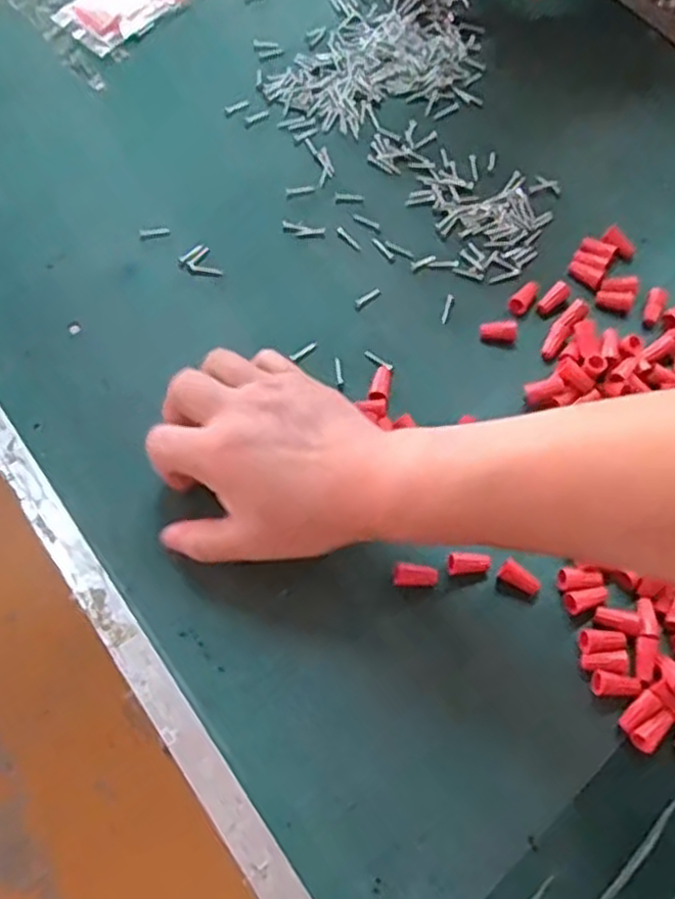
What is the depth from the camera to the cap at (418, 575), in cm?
42.6
